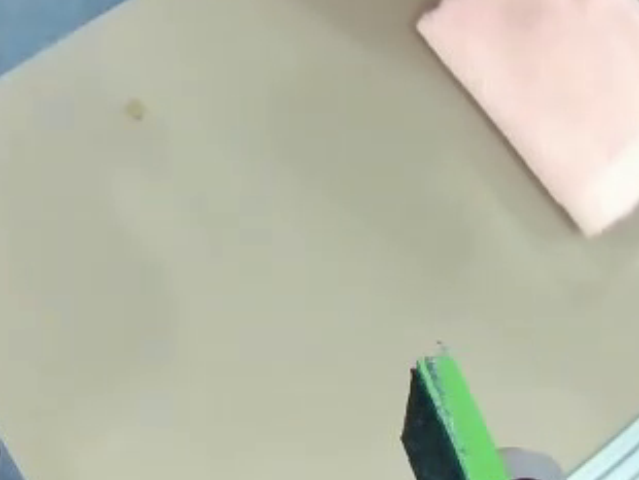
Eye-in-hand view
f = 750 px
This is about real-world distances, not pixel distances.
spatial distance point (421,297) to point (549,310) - 4.9 inches.
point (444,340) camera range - 25.9 inches.
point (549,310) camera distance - 26.5 inches.
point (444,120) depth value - 27.2 inches.
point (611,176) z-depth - 25.1 inches.
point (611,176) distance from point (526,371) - 7.4 inches.
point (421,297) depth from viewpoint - 26.1 inches.
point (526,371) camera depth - 26.1 inches.
